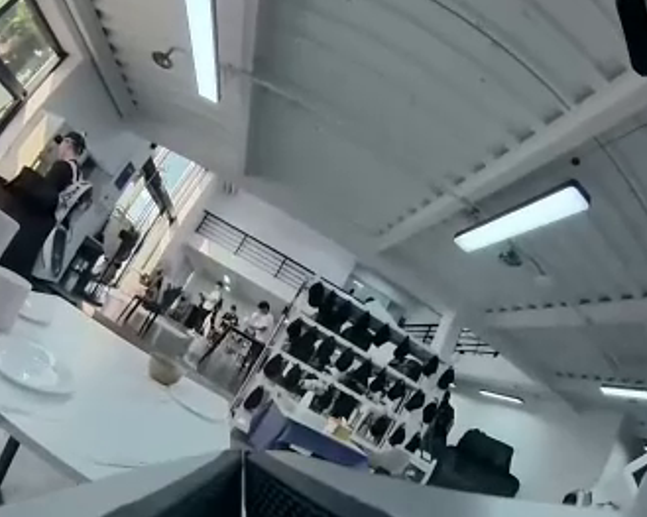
The spot at (294, 319) sits 296 centimeters from the camera.
In this image, the depth of the spot at (504, 264) is roughly 321 centimeters.
When the spot at (242, 113) and the spot at (392, 343) are compared by camera distance, the farther is the spot at (392, 343).
Comparing the spot at (435, 146) with the spot at (327, 289), the nearer to the camera is the spot at (435, 146).
From the spot at (392, 343) to the spot at (242, 113) it is 279 centimeters.
From the viewpoint of this photo, the spot at (486, 179) is 221 centimeters away.
The real-world distance between the spot at (294, 319) and the spot at (435, 146) is approximately 200 centimeters.
The real-world distance between the spot at (486, 179) and the spot at (327, 289) is approximately 172 centimeters.
